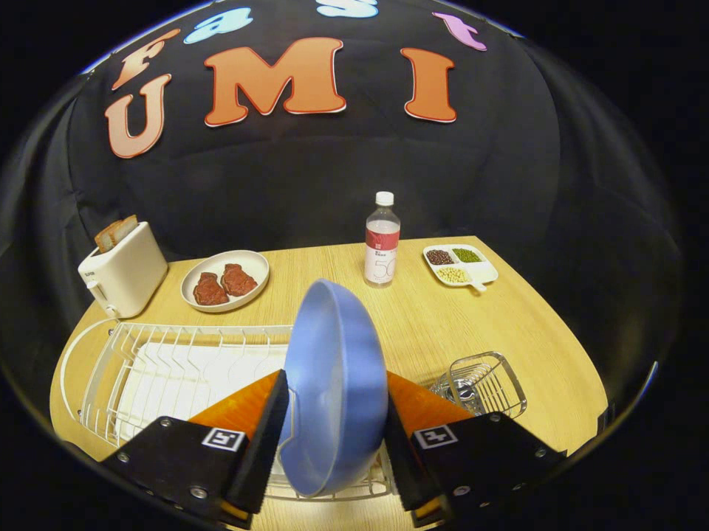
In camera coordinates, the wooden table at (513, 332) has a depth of 336 mm.
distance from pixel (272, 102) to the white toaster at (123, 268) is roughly 529 mm
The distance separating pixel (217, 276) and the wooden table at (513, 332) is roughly 591 mm.
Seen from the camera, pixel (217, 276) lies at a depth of 457 mm.
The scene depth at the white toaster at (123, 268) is 295 mm.
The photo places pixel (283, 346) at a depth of 316 mm.
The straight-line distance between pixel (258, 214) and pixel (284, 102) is 349 mm.
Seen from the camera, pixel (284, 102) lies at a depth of 428 mm.
